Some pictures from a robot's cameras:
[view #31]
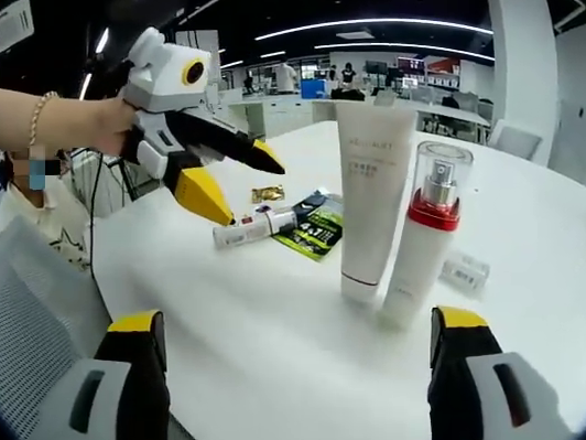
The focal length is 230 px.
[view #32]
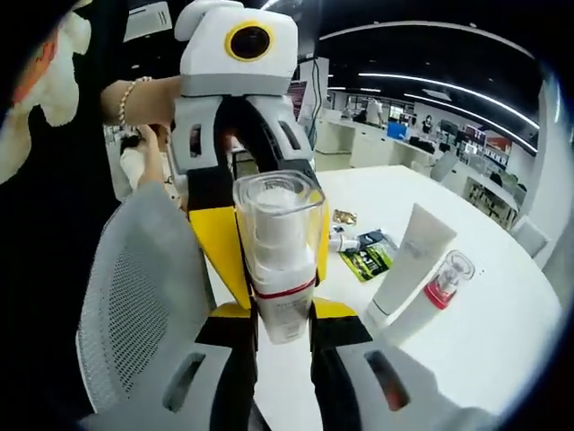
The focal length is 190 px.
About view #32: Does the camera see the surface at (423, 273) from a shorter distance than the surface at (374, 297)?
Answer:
Yes
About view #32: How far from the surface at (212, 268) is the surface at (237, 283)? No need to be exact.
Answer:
28 centimetres
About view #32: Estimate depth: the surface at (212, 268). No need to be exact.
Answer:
33 centimetres
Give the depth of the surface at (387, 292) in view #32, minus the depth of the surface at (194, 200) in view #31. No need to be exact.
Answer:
6 centimetres
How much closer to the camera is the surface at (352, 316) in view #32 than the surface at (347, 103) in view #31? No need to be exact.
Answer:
7 centimetres
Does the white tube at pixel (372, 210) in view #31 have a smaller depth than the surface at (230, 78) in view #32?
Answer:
No
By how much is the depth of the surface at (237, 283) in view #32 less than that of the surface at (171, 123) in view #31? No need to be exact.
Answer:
11 centimetres
